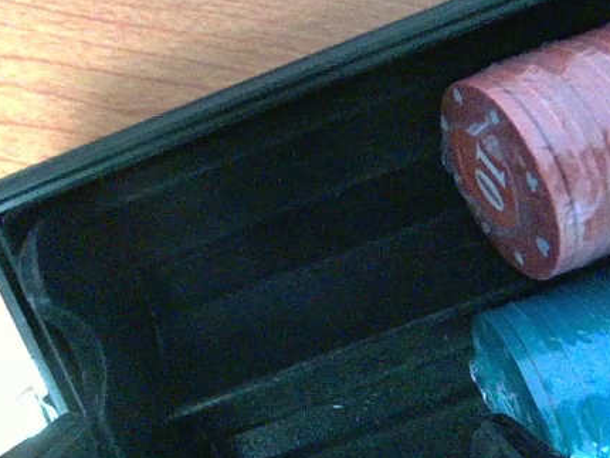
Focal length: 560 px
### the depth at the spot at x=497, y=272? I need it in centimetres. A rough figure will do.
13cm.

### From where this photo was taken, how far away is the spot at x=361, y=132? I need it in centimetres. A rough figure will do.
12cm.

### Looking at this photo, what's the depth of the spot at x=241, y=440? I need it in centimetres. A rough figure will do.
13cm.

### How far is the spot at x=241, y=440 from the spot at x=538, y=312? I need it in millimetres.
73mm.

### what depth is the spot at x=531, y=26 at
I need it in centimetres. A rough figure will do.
12cm.

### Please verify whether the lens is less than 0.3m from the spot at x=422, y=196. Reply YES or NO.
YES.

